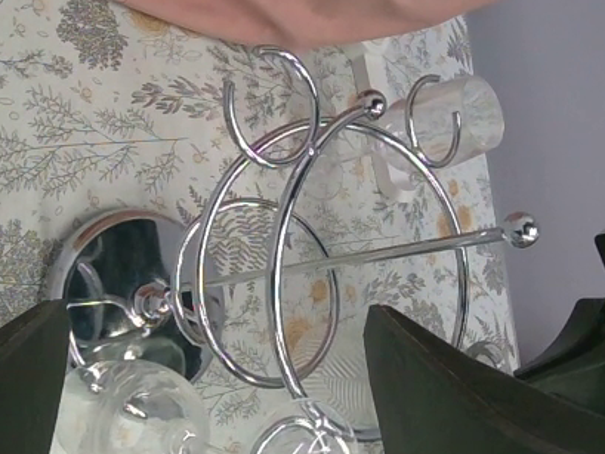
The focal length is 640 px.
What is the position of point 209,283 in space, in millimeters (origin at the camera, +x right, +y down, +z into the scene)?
(-76, 45, 510)

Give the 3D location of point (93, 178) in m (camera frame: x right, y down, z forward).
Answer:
(-0.156, -0.037, 0.462)

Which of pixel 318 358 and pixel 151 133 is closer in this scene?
pixel 151 133

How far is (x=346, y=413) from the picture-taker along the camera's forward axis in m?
0.61

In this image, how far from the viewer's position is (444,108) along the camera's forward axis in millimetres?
505

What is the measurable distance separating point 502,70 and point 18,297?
75.3 centimetres

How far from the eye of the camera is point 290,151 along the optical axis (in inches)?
24.08

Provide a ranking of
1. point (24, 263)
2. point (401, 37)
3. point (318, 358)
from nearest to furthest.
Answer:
point (24, 263), point (318, 358), point (401, 37)

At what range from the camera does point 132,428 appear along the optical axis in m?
0.41

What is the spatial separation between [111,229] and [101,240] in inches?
0.44

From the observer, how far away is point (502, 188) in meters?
0.90

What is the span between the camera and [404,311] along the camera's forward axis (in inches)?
27.29

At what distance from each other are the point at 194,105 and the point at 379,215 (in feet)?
0.81

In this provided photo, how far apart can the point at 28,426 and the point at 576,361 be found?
1.072 ft

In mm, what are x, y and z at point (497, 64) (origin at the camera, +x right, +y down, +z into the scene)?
(273, -230, 937)

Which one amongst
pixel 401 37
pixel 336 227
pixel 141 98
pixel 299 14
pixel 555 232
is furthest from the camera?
pixel 555 232

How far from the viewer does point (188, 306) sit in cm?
49.0

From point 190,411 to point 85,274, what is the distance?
0.394 ft

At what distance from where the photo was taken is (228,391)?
1.693ft

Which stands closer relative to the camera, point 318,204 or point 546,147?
point 318,204

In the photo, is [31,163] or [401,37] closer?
[31,163]

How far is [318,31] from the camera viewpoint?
56.5 centimetres

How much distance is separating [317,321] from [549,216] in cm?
43.6
